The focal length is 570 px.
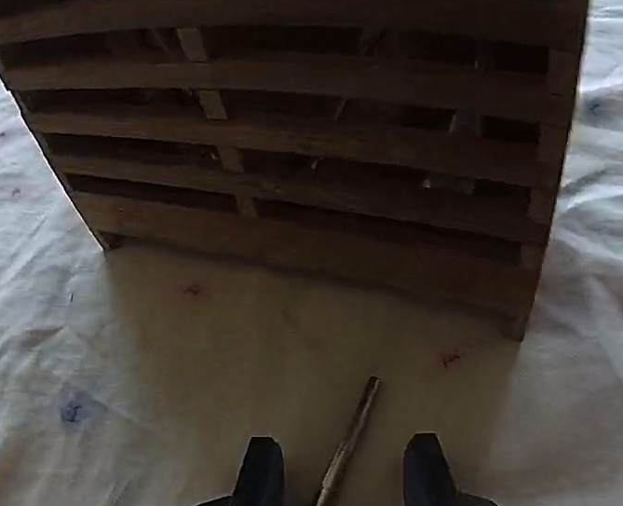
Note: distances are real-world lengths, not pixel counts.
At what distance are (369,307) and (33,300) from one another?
0.363ft

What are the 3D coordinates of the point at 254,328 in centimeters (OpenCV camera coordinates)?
(-1.5, 2.0, 15.3)

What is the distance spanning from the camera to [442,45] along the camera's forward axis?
0.300ft

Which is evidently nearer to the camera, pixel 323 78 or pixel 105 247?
pixel 323 78

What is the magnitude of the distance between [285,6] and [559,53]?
0.155 feet

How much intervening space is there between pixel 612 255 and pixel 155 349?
0.132 meters

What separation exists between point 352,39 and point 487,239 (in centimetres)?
5.5

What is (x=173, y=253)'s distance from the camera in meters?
0.178

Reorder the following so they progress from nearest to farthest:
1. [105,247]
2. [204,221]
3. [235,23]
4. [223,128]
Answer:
[235,23], [223,128], [204,221], [105,247]

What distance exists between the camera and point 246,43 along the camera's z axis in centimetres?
10.6

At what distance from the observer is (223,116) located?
0.121 meters

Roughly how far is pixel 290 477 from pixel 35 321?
100 mm

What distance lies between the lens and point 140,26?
0.109 m

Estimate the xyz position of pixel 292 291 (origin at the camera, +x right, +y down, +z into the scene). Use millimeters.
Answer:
(-5, 11, 160)

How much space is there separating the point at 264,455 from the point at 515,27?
9.4 centimetres

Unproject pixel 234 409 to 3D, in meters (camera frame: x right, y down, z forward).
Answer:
(-0.019, 0.039, 0.138)

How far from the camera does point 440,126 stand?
106 millimetres

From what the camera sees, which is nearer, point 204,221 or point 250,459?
point 250,459

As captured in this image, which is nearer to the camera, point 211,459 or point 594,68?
point 211,459

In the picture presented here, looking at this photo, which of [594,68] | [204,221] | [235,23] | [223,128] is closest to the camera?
[235,23]

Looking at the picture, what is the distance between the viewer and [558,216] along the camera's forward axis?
162 millimetres

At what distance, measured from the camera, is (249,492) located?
0.100 meters

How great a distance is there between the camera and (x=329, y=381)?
0.139m
